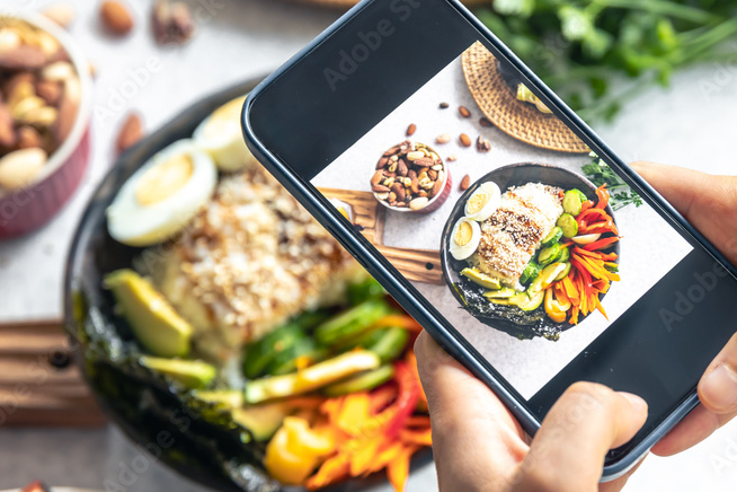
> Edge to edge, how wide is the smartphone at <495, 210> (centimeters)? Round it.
8 cm
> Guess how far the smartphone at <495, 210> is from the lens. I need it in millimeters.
335 mm
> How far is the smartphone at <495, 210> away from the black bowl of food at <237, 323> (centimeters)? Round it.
15 cm
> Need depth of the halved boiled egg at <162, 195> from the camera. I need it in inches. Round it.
17 in
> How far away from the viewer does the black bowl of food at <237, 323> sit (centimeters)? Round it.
44 cm
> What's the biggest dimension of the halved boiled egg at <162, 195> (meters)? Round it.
0.05 m
